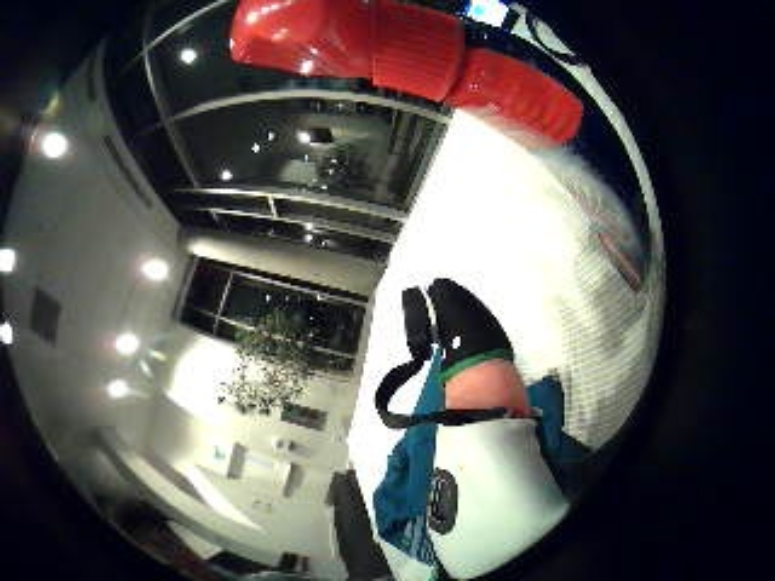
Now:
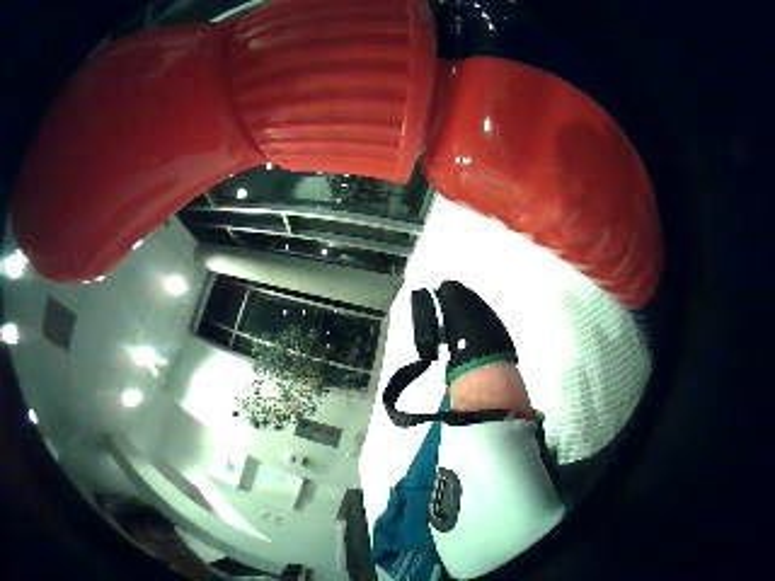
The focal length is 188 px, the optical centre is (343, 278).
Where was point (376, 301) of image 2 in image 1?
[359, 286]
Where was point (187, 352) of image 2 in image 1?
[170, 339]
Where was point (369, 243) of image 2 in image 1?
[354, 228]
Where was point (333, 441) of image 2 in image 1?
[318, 425]
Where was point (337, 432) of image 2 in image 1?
[322, 415]
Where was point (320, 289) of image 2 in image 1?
[304, 273]
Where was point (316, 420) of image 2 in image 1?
[301, 403]
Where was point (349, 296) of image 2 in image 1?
[333, 281]
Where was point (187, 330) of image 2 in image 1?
[170, 317]
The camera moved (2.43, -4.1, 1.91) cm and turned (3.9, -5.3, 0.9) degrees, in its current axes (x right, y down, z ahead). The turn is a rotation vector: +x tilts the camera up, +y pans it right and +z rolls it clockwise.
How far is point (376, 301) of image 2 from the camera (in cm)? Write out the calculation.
Match in image 1: (359, 286)
Lens distortion: small
Without the rotation = (359, 286) rotated by (-3.9, 5.3, -0.9) degrees = (377, 299)
Parallax in y = 299 - 301 = -2 px, too small to triangulate
Depth ~ 277.6 cm
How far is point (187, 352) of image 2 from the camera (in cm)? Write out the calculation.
Match in image 1: (170, 339)
Lens distortion: too large to triangulate
Depth ~ 284.2 cm
